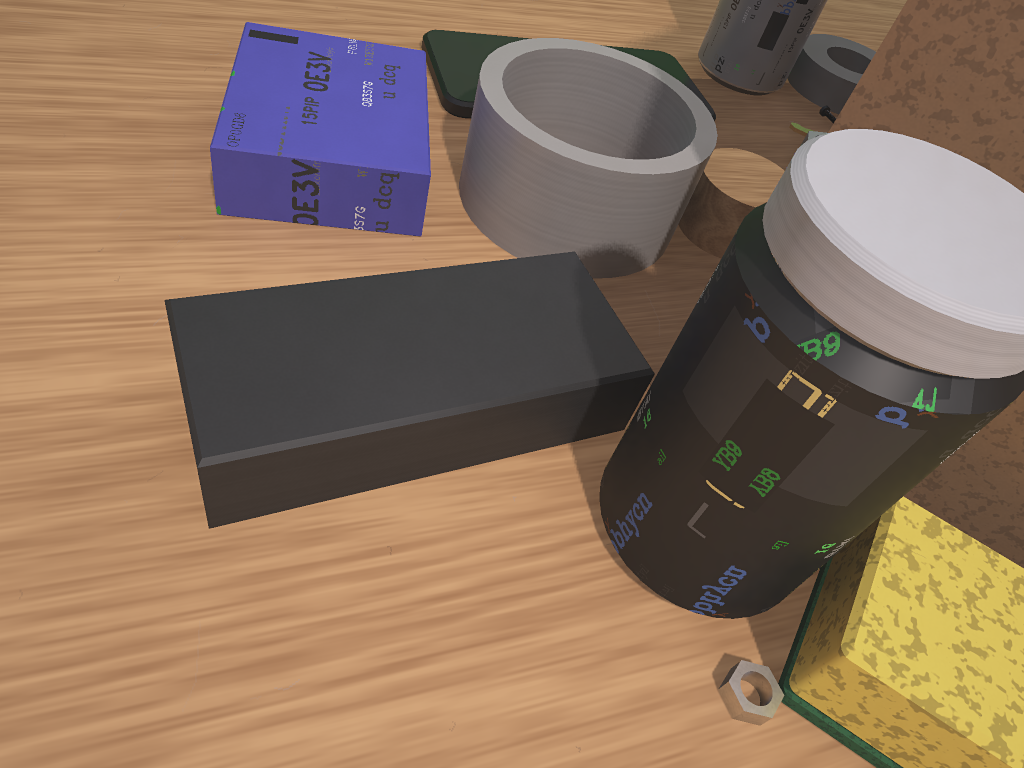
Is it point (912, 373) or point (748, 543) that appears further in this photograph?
point (748, 543)

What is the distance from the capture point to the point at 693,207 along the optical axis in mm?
311

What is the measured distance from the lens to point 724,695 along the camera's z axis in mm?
188

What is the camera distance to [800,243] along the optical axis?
0.428 feet

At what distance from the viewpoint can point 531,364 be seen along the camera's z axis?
20.8 centimetres

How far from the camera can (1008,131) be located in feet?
0.561

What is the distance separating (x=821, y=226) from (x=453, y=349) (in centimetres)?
10.6

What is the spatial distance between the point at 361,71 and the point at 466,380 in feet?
0.530

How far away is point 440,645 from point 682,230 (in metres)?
0.210

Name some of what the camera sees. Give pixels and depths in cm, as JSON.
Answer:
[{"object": "block", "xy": [395, 378], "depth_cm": 19.4}]

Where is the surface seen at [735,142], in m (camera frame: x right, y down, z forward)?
(0.115, -0.125, 0.382)

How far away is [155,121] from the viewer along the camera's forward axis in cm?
29.1

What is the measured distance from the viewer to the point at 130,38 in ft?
1.065

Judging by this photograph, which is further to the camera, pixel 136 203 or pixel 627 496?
pixel 136 203

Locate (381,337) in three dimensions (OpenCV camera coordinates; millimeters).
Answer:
(-36, -13, 202)

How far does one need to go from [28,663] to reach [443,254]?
178mm

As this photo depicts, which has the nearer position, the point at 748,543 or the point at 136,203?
the point at 748,543

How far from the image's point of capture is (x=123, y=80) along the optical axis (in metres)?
0.304
